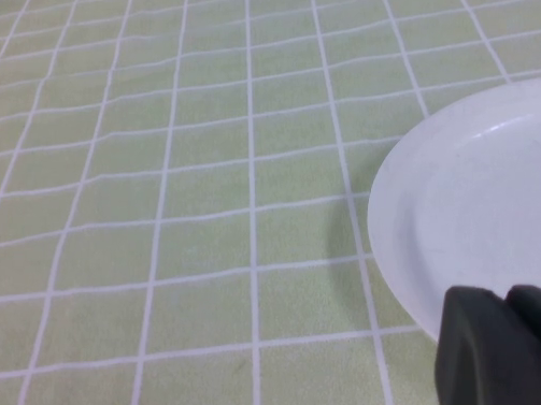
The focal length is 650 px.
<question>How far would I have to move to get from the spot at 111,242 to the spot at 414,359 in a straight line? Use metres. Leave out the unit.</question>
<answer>0.156</answer>
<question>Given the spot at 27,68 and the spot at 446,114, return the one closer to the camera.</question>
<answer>spot at 446,114</answer>
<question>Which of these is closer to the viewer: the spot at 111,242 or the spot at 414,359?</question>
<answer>spot at 414,359</answer>
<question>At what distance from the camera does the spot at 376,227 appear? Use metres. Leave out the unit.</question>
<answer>0.280</answer>
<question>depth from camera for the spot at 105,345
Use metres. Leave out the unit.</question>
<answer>0.275</answer>
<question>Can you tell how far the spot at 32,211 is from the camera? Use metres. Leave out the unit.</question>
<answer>0.348</answer>
